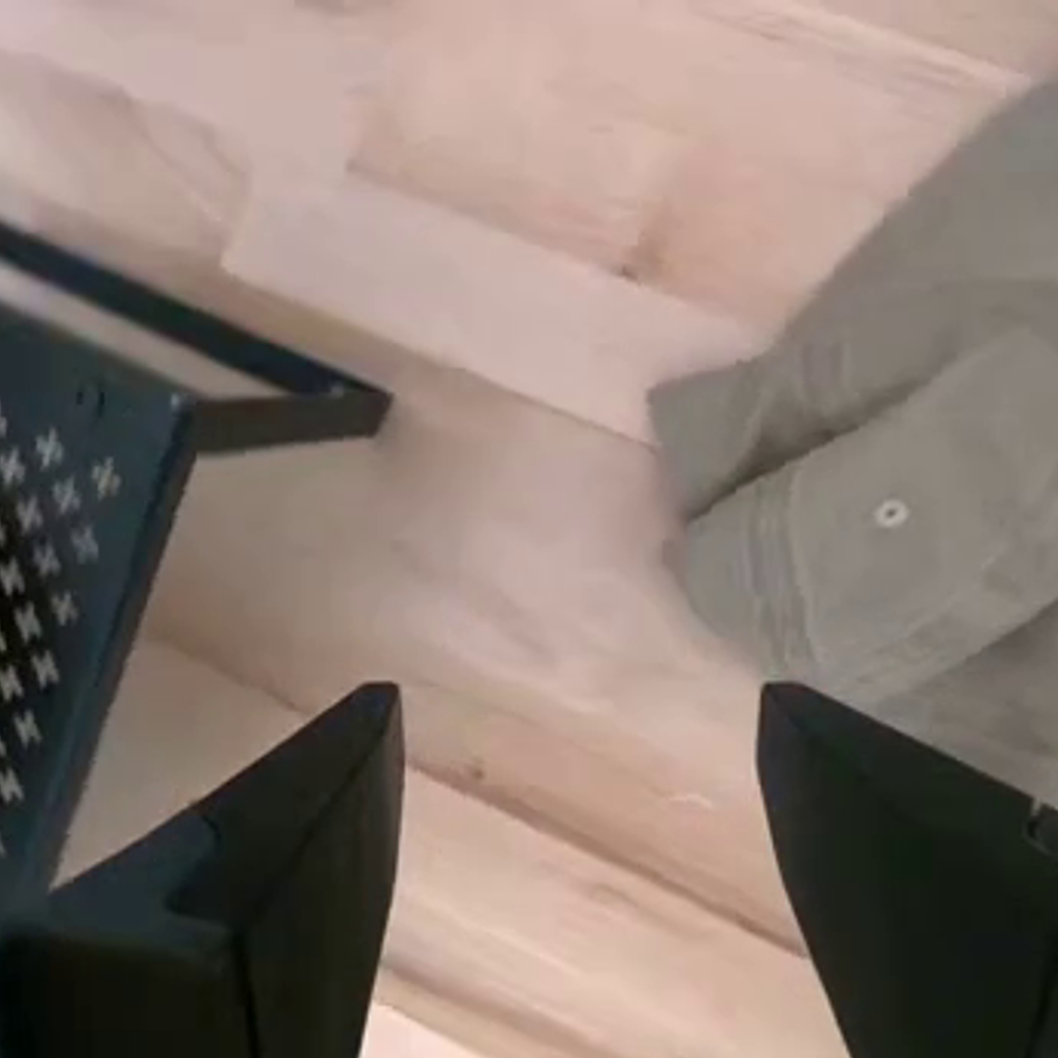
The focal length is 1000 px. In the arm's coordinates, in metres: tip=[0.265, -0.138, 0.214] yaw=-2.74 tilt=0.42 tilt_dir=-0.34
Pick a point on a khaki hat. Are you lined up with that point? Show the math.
Khaki hat: at (1053, 440)
Spot straight below the gripper: (743, 586)
Error right in the image ≈ 0.076 m
Error up in the image ≈ 0.041 m
Image right, in the arm's axes = (cos(yaw), sin(yaw)) = (cos(-2.74), sin(-2.74)) = (-0.920, -0.391)
Image up, in the arm's axes = (-sin(yaw), cos(yaw)) = (0.391, -0.920)
Move = error right × image right + error up × image up = 0.076 × (-0.920, -0.391) + 0.041 × (0.391, -0.920) = (-0.054, -0.067) m
Target = tip + move = (0.265, -0.138) + (-0.054, -0.067) = (0.211, -0.205) m
Distance to move = √((-0.054)² + (-0.067)²) = 0.086 m
Lined up (within 0.02 m)? 0.086 ≥ 0.02, so no
